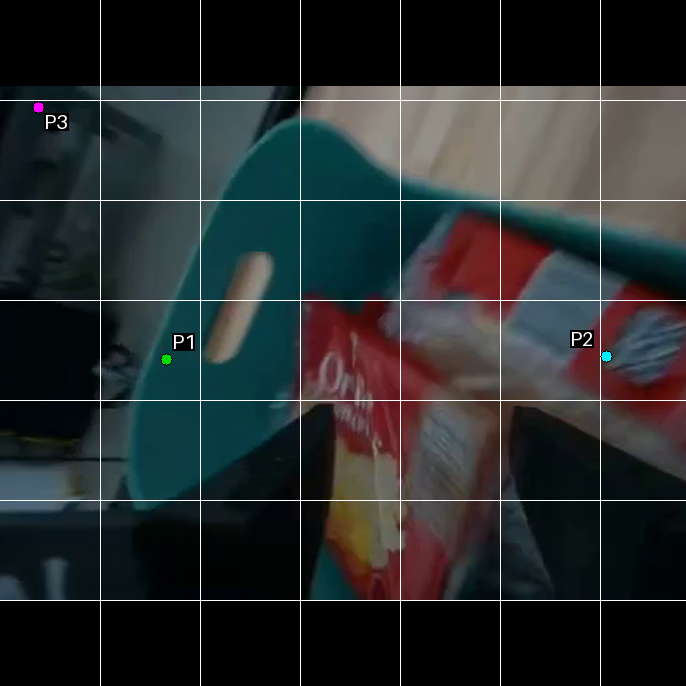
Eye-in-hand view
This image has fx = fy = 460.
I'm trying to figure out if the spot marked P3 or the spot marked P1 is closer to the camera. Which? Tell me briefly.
The nearer one is the spot marked P1.
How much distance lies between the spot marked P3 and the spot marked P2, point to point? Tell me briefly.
Roughly 9.0 feet.
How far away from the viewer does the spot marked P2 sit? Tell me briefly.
About 0.4 feet from the camera.
